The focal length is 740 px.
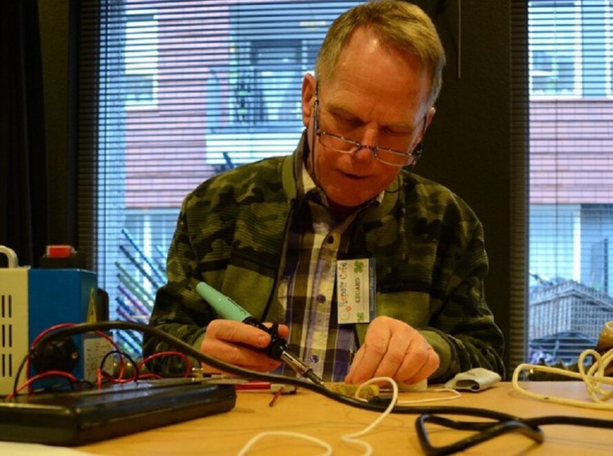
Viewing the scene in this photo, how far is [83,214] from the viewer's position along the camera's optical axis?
2973mm

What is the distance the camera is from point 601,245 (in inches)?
111

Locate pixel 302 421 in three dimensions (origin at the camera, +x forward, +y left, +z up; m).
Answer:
(0.73, 0.00, -0.19)

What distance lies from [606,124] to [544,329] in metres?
0.83

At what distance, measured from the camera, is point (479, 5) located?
8.80 feet

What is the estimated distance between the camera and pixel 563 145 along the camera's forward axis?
287 centimetres

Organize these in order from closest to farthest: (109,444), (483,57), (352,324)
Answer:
(109,444) → (352,324) → (483,57)

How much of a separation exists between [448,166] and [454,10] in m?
0.57

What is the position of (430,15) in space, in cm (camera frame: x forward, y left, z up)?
(269, -45, 77)

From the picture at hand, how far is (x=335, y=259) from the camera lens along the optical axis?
5.02 feet

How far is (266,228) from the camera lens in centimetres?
152

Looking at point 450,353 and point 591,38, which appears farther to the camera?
point 591,38

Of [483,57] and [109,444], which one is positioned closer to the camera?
[109,444]

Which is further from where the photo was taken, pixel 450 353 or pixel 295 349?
pixel 295 349

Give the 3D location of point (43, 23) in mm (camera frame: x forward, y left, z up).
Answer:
(2908, 1031, 805)

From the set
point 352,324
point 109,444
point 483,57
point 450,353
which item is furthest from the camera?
point 483,57

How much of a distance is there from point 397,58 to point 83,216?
75.8 inches

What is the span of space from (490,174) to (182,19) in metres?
1.41

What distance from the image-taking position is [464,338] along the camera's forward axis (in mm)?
1445

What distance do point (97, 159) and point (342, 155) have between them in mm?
1822

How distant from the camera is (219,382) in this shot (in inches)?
34.6

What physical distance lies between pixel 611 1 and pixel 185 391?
2.76m

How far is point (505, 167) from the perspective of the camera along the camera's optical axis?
2627mm
